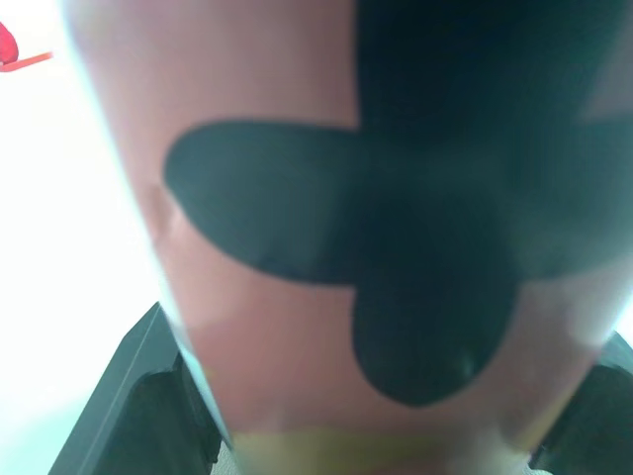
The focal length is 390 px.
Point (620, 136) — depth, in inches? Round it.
Approx. 2 inches.
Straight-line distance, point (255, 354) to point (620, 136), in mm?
Approx. 62 millimeters.
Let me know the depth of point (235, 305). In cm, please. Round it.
Approx. 6 centimeters.
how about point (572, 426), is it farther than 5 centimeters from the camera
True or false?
True.
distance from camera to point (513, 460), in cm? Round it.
Approx. 7 centimeters.
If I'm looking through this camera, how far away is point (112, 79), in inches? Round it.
Approx. 2 inches.
